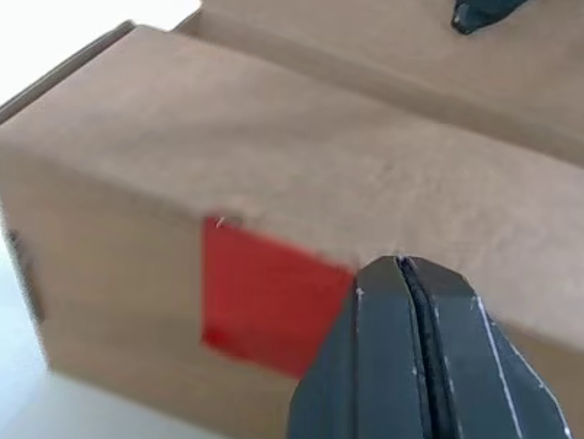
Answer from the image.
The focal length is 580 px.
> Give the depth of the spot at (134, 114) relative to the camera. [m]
Around 0.131 m
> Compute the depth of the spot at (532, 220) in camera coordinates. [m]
Around 0.125 m
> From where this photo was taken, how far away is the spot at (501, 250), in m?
Around 0.119 m
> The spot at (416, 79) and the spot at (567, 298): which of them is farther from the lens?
The spot at (416, 79)
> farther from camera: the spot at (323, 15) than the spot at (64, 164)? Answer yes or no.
Yes
